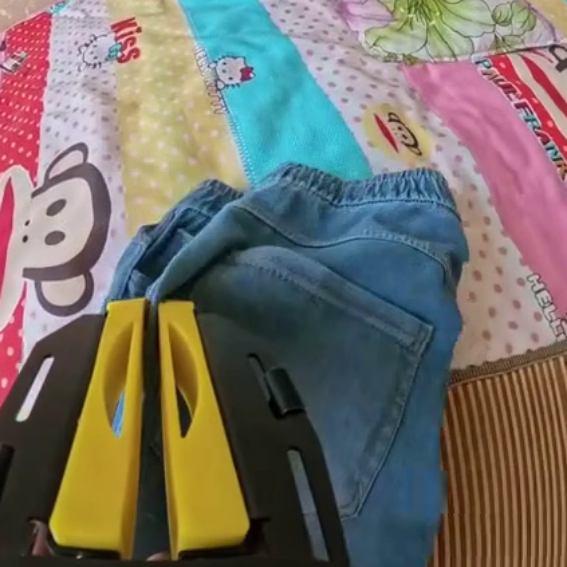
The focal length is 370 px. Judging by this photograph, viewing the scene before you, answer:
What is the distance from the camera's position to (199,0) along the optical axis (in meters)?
0.475

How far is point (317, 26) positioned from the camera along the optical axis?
1.451 feet

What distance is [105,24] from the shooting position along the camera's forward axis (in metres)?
0.474

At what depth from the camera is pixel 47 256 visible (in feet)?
1.000

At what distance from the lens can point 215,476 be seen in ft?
0.216

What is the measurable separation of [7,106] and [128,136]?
0.884ft

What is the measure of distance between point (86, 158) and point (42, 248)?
114 mm

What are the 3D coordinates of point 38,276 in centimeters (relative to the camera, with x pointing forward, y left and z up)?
(29.6, 22.4, 0.9)

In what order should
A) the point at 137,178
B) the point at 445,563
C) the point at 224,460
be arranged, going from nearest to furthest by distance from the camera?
the point at 224,460
the point at 445,563
the point at 137,178

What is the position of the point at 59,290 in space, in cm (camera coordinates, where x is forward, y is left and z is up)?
(28.9, 19.4, -0.4)

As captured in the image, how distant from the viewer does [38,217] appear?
0.328 meters

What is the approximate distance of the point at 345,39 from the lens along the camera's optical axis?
0.430 meters

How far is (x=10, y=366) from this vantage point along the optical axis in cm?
26.0

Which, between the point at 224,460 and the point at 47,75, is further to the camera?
the point at 47,75

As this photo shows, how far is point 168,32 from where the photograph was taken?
17.53 inches

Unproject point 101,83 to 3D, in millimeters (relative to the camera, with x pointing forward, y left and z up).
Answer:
(410, 215, 267)

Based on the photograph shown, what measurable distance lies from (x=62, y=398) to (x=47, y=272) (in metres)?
0.286

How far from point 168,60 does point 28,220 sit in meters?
0.269

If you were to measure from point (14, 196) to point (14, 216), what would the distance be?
0.108ft

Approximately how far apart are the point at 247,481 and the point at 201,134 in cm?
35.6

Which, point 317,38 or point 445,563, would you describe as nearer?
point 445,563

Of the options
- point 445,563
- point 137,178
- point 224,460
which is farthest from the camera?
point 137,178

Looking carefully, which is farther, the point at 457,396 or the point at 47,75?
the point at 47,75
